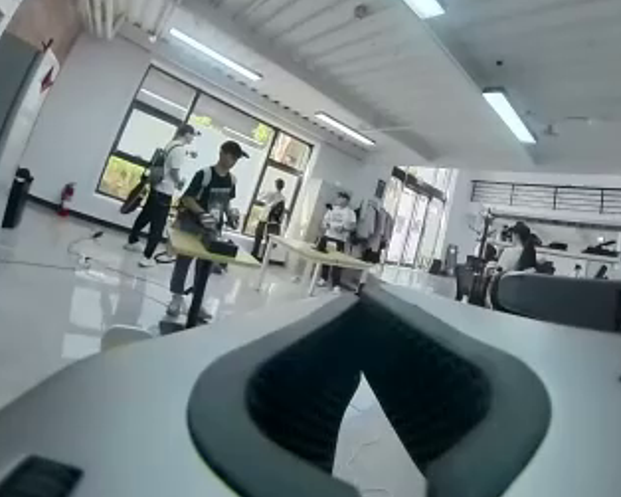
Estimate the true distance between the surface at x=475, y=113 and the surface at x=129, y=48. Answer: Straight line: 4.860 meters.
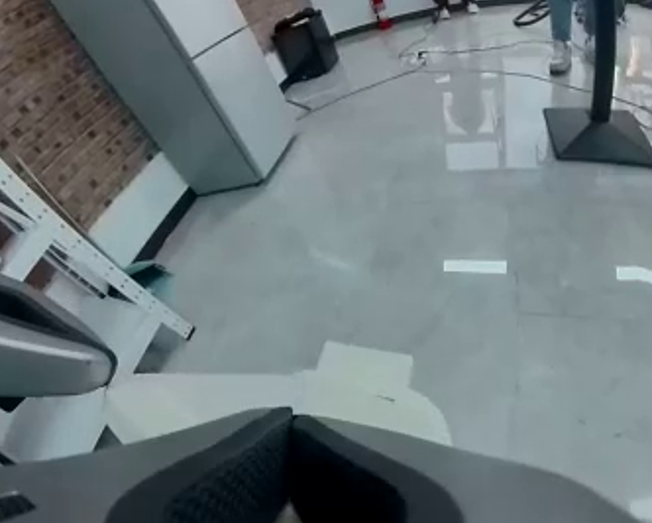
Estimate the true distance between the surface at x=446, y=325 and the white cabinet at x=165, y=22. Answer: Straight line: 1.345 meters.
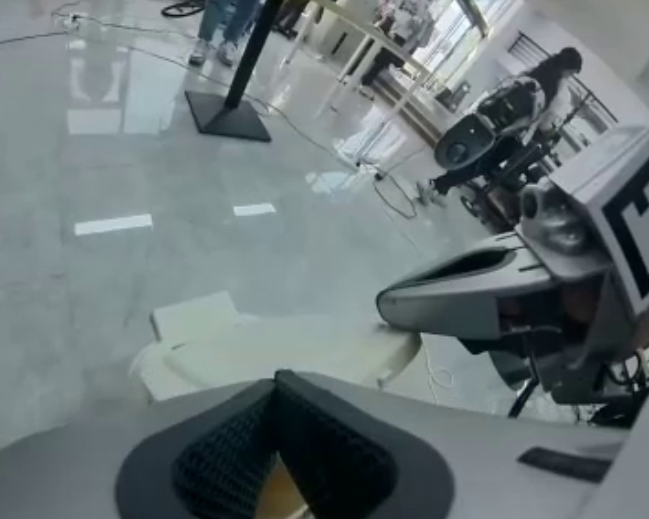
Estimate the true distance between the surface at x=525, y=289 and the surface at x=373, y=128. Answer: Straight line: 2.563 meters.
